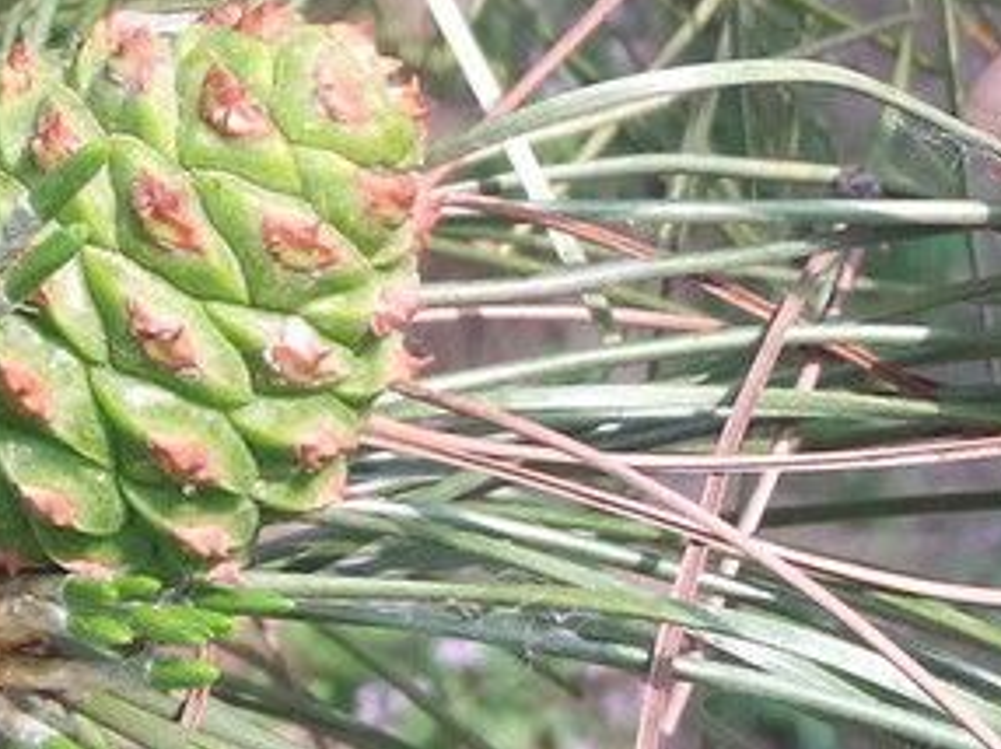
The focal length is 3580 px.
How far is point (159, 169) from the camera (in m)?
0.290
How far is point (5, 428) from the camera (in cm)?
29.4
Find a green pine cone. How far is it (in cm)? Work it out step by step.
Pixel: (183, 292)
Opposite edges: (57, 558), (316, 26)
Apparent size = √((316 - 57)² + (558 - 26)²) = 592 px
Actual size ≈ 4.8 cm
Distance = focal length × actual size / apparent size = 3580 × 4.8 / 592 = 29.0 cm
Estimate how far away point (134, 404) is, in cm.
28.9
